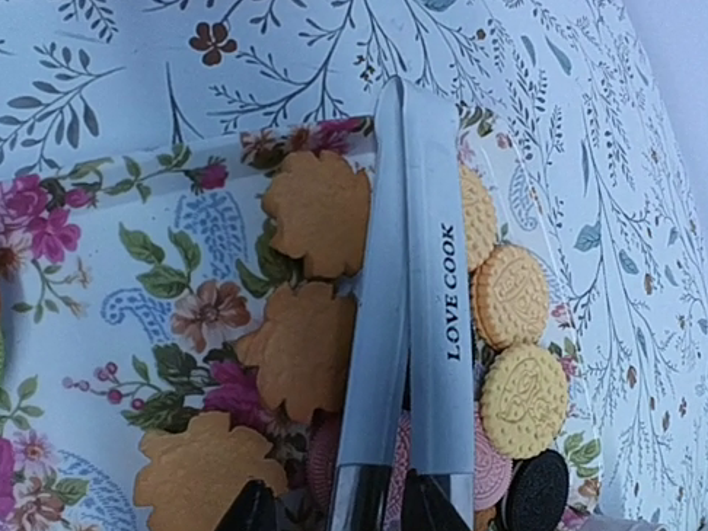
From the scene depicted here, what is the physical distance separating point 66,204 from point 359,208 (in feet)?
0.30

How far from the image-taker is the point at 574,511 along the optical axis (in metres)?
0.22

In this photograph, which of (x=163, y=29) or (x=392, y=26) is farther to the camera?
(x=392, y=26)

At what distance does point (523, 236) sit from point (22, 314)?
0.21 meters

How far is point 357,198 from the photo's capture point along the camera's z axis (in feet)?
0.54

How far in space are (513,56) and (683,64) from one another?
0.29 metres

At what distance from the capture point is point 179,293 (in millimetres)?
142

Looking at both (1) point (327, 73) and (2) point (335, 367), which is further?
(1) point (327, 73)

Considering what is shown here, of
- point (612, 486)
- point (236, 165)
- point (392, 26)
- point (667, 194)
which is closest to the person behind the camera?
point (236, 165)

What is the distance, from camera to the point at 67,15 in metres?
0.13

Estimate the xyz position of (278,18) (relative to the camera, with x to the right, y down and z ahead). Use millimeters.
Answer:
(-30, -100, 181)

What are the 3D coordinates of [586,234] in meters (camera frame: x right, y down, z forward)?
(0.139, -0.017, 0.276)

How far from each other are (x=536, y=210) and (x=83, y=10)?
0.21 metres

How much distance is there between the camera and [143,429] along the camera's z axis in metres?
0.13

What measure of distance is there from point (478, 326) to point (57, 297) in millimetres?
155

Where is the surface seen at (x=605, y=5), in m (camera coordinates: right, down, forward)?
(0.244, -0.245, 0.389)

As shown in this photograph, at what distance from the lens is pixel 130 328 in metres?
0.13

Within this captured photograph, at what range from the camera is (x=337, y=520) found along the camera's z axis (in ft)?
0.38

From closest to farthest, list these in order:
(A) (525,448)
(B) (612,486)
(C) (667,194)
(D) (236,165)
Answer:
(D) (236,165)
(A) (525,448)
(B) (612,486)
(C) (667,194)

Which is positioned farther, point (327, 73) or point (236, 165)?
point (327, 73)

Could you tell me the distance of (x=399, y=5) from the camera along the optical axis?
0.22 m

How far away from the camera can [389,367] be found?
0.13 metres

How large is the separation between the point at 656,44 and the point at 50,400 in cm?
57.5
